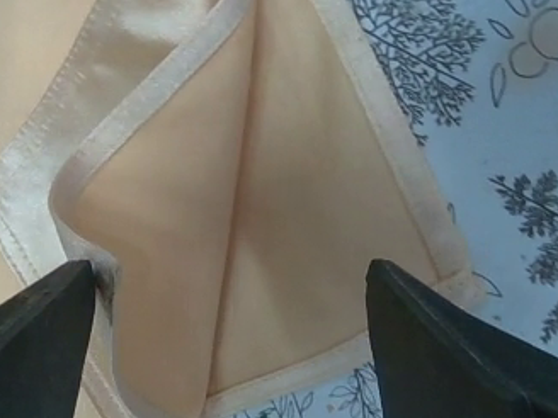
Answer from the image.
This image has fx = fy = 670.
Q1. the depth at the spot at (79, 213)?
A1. The camera is 18.8 cm from the spot at (79, 213).

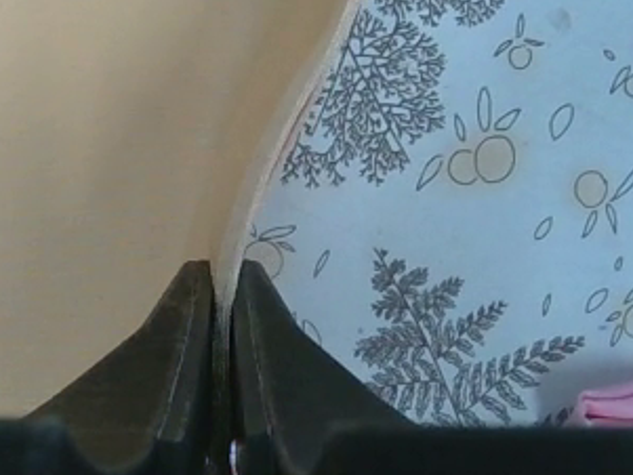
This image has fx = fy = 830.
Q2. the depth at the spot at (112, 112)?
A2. The camera is 18.6 cm from the spot at (112, 112).

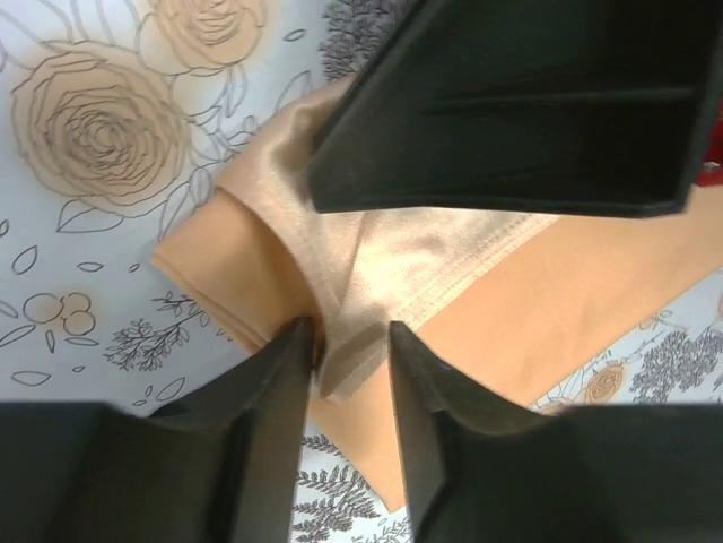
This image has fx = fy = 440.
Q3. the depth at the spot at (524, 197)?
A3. The camera is 9.6 cm from the spot at (524, 197).

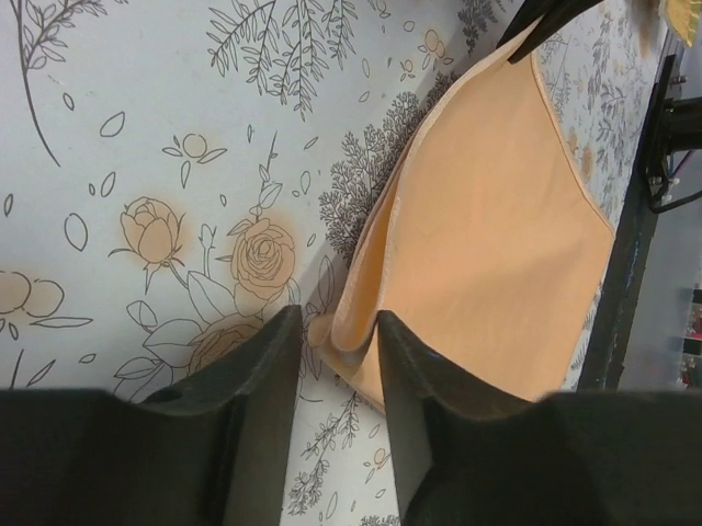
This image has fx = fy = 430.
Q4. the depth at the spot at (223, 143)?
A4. The camera is 13.9 cm from the spot at (223, 143).

